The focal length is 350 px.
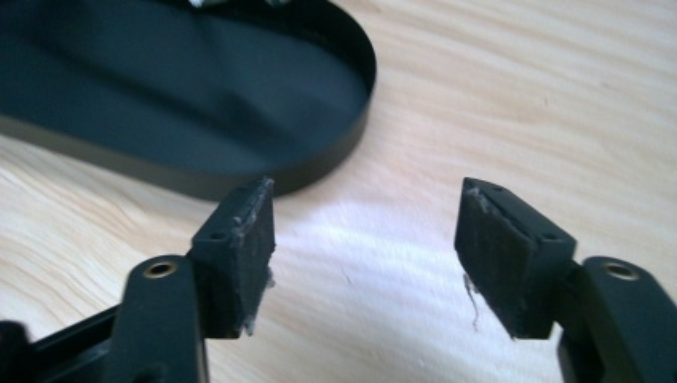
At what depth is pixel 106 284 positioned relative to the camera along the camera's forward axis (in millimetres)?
154

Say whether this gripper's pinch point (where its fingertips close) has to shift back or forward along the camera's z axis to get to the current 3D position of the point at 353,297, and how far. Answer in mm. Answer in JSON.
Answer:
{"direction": "forward", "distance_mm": 47}

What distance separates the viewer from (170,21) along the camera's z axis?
0.246 m

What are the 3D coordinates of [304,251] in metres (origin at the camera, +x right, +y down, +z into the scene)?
(-0.016, 0.029, 0.169)

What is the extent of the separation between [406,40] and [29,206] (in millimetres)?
253

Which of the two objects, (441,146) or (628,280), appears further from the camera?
(441,146)

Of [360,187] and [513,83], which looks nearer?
[360,187]

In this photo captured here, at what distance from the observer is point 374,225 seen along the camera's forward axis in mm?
178

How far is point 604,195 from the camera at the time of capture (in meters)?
0.198

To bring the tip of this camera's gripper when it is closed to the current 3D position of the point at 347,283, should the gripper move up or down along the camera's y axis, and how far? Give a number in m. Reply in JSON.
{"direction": "down", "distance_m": 0.034}

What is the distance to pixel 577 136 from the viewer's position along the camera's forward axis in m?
0.221

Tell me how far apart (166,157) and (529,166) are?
20.8cm

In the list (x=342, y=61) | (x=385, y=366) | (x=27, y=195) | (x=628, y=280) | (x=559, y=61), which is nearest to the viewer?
(x=628, y=280)

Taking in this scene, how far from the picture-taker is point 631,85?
25.0 cm

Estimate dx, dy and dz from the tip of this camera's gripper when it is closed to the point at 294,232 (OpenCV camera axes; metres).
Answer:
(-0.030, 0.012, 0.061)

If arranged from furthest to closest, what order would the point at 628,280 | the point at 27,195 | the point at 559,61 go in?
the point at 559,61 > the point at 27,195 > the point at 628,280

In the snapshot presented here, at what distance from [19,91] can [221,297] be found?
0.226m

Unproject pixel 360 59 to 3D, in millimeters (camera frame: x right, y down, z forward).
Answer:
(15, -84, 218)

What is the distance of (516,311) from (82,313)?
16.7cm

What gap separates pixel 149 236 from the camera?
167 millimetres

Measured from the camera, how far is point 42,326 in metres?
0.144

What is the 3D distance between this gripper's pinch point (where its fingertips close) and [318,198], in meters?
0.075

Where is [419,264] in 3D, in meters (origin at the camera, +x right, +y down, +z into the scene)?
(0.040, 0.035, 0.170)

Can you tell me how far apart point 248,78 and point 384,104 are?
0.089 m

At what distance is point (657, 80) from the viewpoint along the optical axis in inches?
10.06

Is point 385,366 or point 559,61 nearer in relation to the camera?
point 385,366

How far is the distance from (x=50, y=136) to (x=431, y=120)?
0.675 feet
